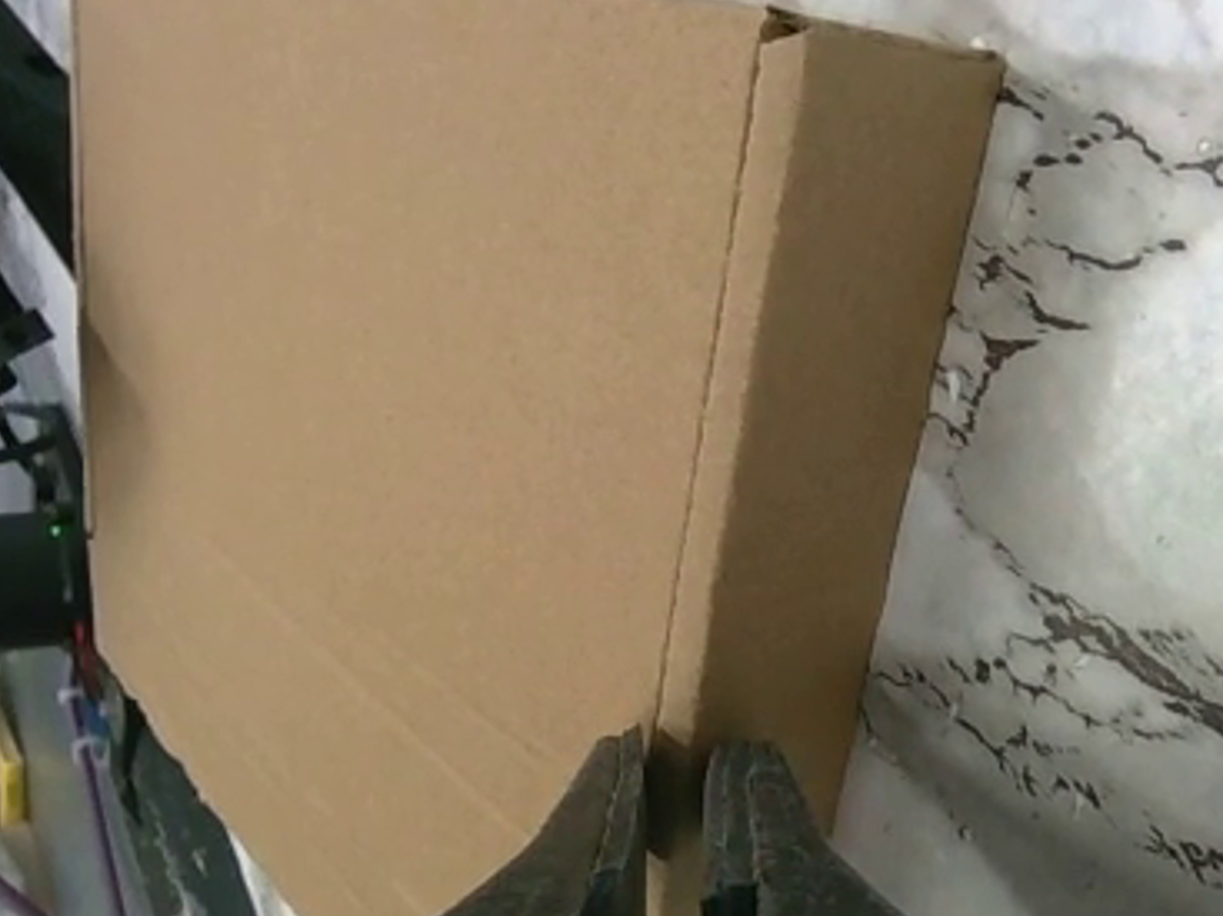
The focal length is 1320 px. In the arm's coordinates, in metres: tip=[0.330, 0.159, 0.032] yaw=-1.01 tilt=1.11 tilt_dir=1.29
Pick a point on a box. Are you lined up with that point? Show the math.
Box: at (518, 291)
Going straight down, the gripper lands at: (849, 729)
Offset right in the image ≈ -0.021 m
Offset up in the image ≈ 0.052 m
Image right, in the arm's axes = (cos(yaw), sin(yaw)) = (cos(-1.01), sin(-1.01)) = (0.532, -0.847)
Image up, in the arm's axes = (-sin(yaw), cos(yaw)) = (0.847, 0.532)
Move = offset right · image right + offset up · image up = -0.021 · (0.532, -0.847) + 0.052 · (0.847, 0.532) = (0.033, 0.045) m
New position = tip + move = (0.330, 0.159) + (0.033, 0.045) = (0.363, 0.204) m
Length of the move = √(0.033² + 0.045²) = 0.056 m
Lined up (within 0.02 m)? 0.056 ≥ 0.02, so no
